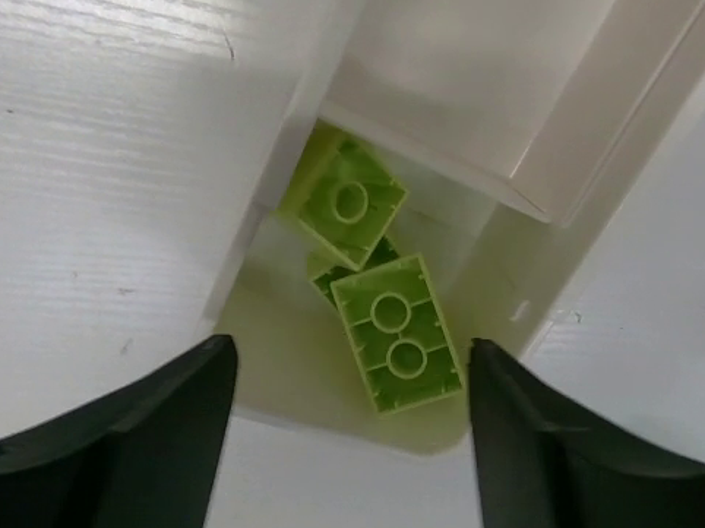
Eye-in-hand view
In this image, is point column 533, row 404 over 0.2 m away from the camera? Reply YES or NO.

NO

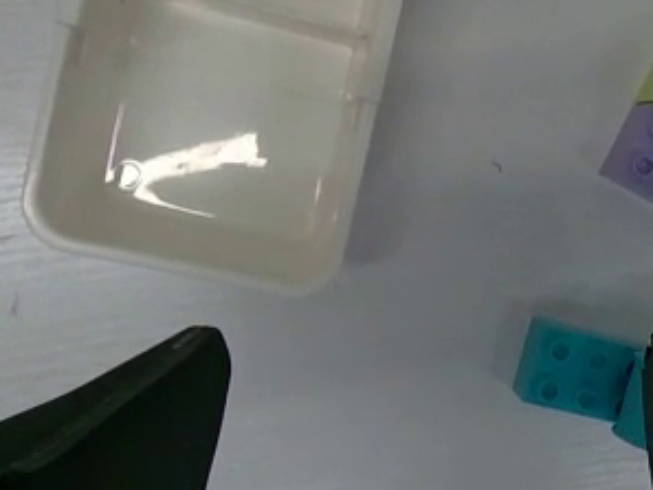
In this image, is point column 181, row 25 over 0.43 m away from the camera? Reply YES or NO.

NO

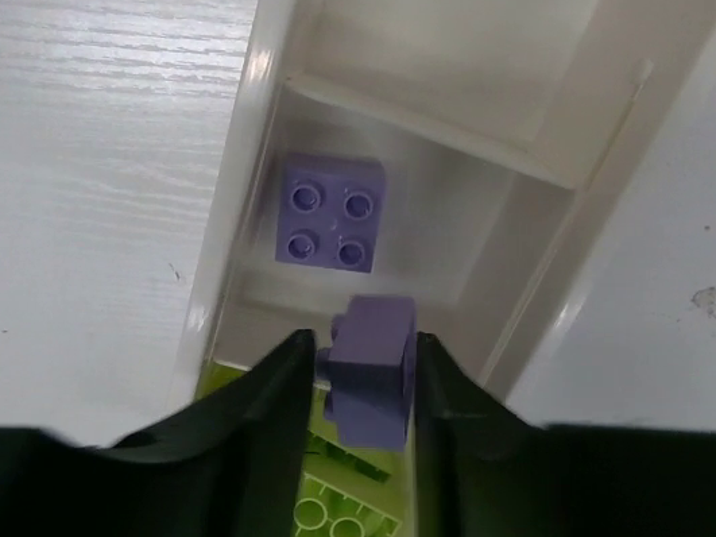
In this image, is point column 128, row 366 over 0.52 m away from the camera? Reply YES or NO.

NO

